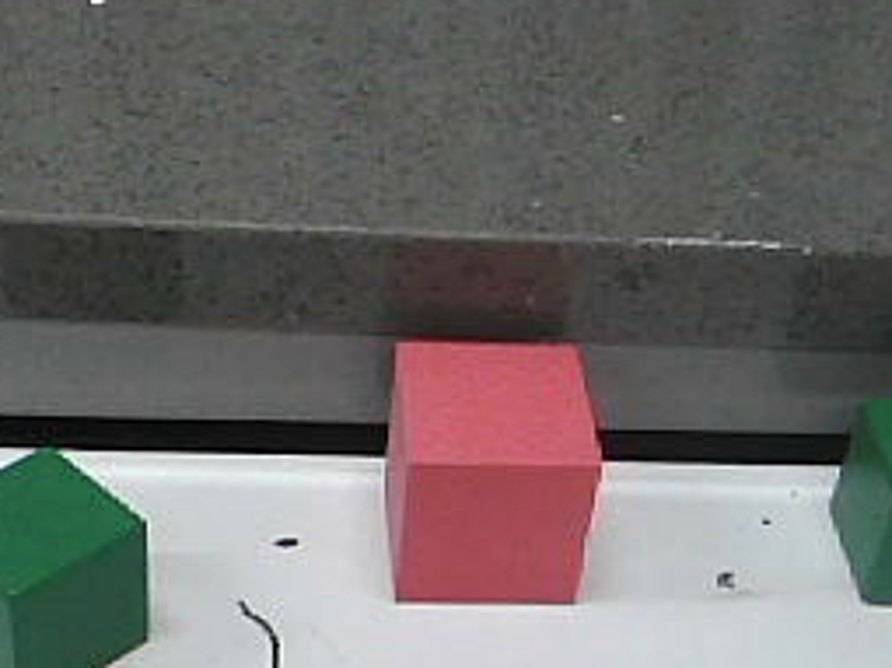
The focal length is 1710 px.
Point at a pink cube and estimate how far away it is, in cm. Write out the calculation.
Location: (494, 435)
Endpoints: (493, 344), (493, 599)
Apparent span = 599 - 344 = 255 px
True span ≈ 8.1 cm
Depth = focal length · true span / apparent span = 1710 · 8.1 / 255 = 54.3 cm
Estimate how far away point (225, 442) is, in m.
0.598
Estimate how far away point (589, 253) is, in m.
0.544
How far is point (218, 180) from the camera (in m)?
0.555
